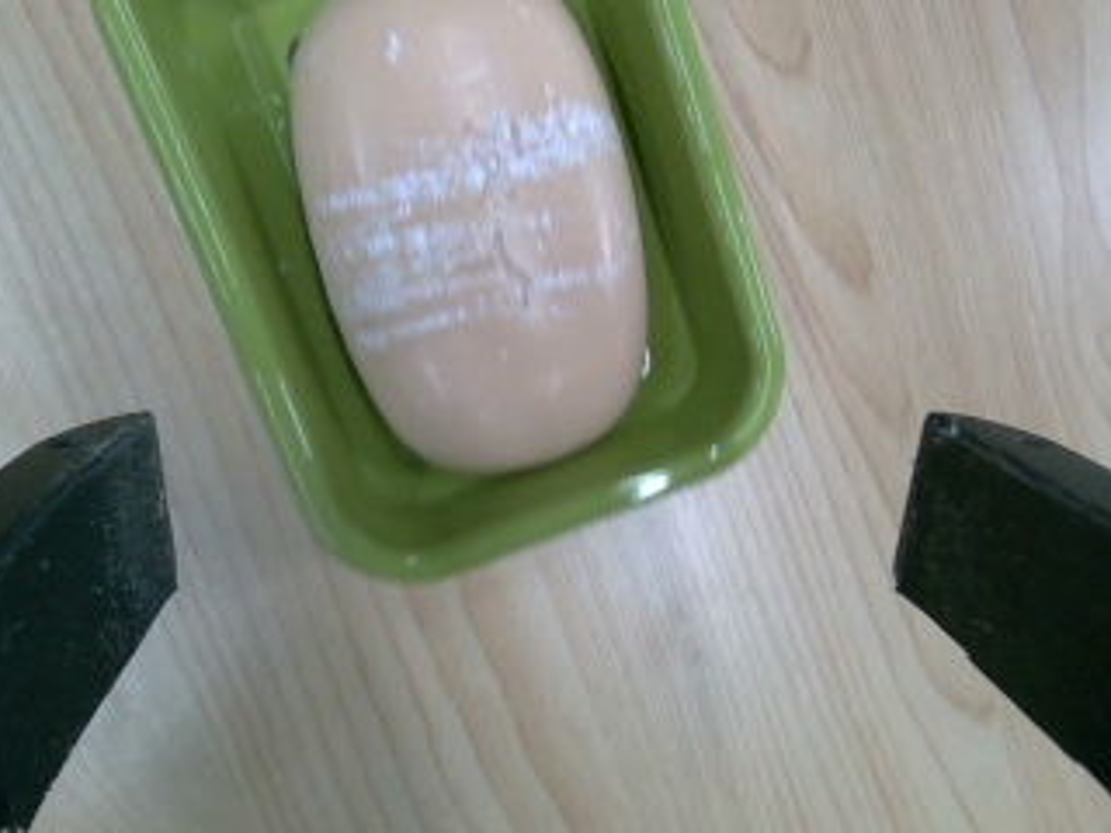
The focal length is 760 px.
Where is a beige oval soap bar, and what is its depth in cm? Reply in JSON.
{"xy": [460, 157], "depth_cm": 12.2}
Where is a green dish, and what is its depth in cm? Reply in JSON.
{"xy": [414, 522], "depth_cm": 14.5}
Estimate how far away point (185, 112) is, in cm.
12.3
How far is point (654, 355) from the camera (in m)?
0.154
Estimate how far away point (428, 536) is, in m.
0.142
